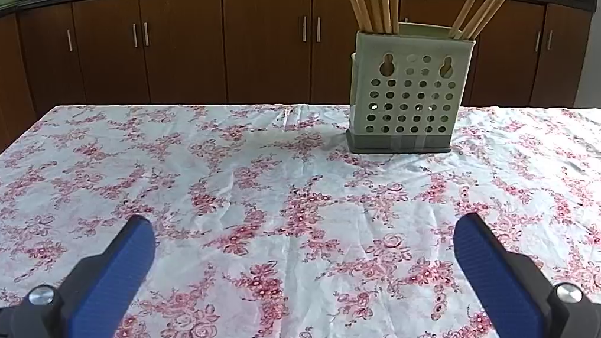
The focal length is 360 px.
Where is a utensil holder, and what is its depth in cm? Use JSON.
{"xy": [408, 78], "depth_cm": 38.8}
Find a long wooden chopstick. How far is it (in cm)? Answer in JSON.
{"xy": [388, 22], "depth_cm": 35.4}
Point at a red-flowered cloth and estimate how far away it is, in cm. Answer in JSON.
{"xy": [306, 337], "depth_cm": 20.8}
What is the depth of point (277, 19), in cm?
150.8
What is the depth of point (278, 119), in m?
0.505
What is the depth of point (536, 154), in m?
0.426
